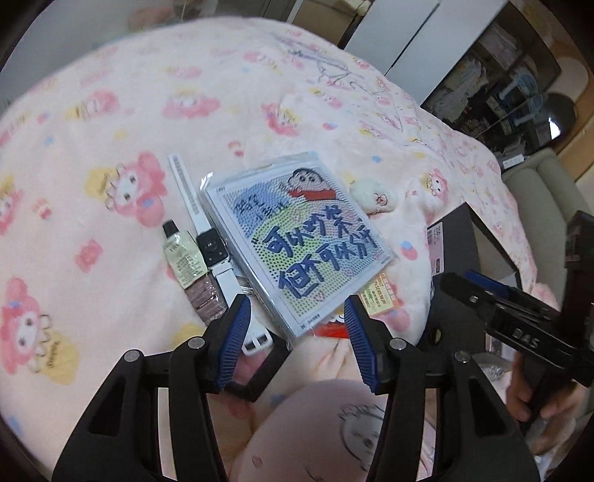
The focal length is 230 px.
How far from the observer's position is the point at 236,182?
22.5cm

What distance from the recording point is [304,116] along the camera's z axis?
37.9 centimetres

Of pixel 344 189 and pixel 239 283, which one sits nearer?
pixel 239 283

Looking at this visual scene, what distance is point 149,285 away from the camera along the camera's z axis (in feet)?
0.54

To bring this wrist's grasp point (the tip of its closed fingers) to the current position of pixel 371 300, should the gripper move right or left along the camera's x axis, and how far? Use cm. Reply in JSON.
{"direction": "right", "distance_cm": 8.1}

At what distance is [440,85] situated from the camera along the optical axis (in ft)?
4.07

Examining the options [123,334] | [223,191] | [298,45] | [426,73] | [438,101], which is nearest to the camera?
[123,334]

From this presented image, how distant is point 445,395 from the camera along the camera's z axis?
0.05 m

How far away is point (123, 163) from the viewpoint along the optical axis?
0.18m

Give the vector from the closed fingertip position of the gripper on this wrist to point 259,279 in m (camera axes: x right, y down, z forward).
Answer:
(-0.031, -0.002, 0.065)

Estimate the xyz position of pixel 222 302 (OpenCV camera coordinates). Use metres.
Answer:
(-0.061, 0.051, 0.180)

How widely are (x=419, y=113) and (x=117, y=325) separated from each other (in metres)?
1.12

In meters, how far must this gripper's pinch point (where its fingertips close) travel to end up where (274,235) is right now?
0.10

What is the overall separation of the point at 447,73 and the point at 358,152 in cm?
175.9

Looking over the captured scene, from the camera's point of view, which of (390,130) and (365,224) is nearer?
(365,224)

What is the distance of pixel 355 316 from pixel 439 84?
6.713 feet

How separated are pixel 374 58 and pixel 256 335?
76.62 inches

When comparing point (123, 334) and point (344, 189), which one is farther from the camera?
point (344, 189)

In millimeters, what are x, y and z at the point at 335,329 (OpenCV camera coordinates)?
(39, 83, 204)

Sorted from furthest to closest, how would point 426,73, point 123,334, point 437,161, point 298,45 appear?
point 426,73
point 298,45
point 437,161
point 123,334

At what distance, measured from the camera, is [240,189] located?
224mm

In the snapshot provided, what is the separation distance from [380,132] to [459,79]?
1.70 m

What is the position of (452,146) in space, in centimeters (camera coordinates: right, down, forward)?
(70.0, -42.4, 77.5)

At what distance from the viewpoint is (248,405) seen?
157 mm

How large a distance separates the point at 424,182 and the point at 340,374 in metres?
0.38

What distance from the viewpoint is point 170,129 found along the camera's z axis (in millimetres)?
222

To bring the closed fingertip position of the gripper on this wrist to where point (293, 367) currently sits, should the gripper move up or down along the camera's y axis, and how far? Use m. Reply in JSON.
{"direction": "down", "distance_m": 0.078}
